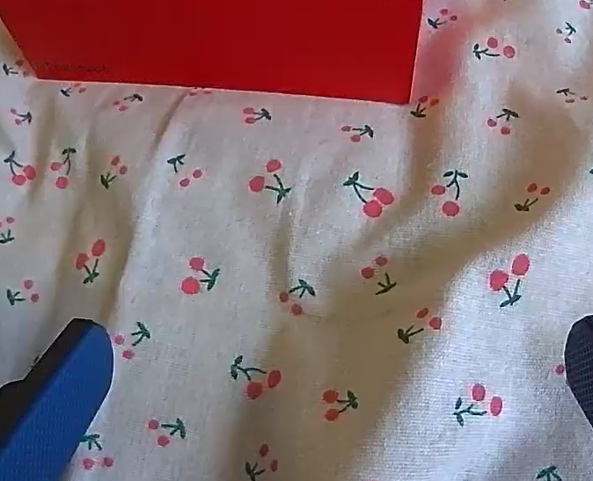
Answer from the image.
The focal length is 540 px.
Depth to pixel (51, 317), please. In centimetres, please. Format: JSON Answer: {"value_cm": 18.7}
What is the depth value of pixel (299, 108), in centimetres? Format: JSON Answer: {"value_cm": 21.0}
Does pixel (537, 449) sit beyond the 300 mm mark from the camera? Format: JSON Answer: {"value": false}
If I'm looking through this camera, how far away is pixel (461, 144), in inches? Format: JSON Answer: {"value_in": 7.6}
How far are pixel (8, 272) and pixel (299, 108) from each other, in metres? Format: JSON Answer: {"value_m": 0.135}
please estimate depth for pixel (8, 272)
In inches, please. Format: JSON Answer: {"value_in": 7.7}
